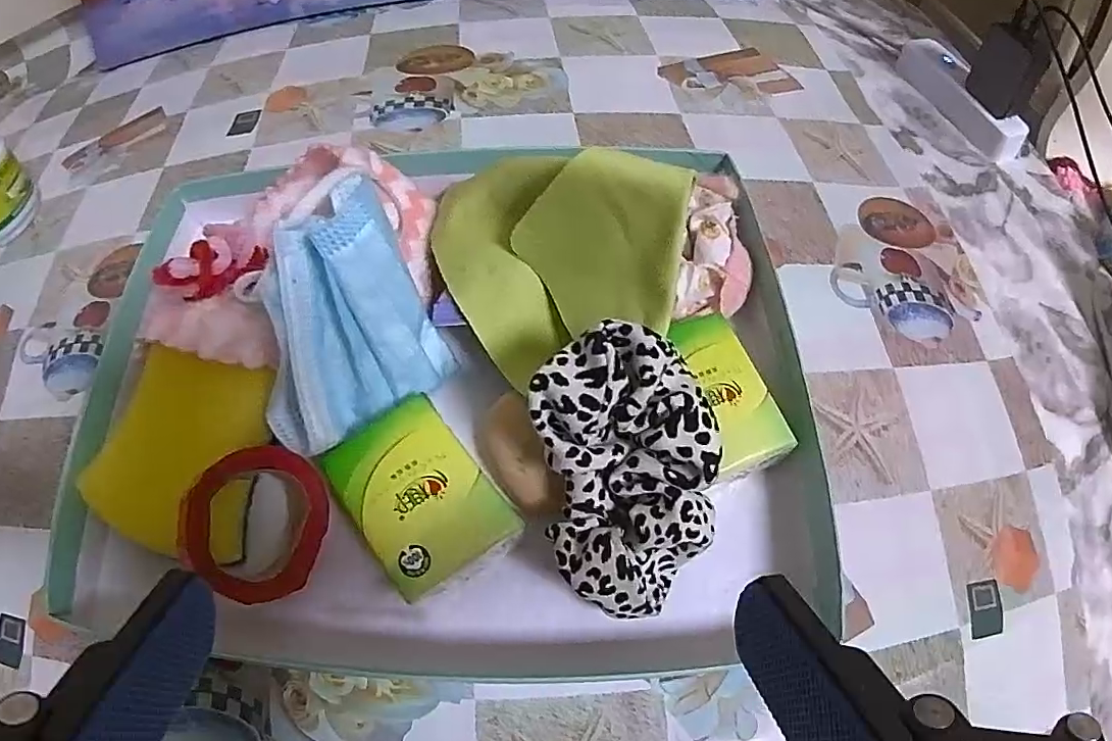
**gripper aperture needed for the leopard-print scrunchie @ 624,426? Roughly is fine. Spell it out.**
five centimetres

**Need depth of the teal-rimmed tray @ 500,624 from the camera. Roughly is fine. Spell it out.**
twenty-one centimetres

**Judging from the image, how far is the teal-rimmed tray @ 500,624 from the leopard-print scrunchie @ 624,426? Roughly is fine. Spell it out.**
eight centimetres

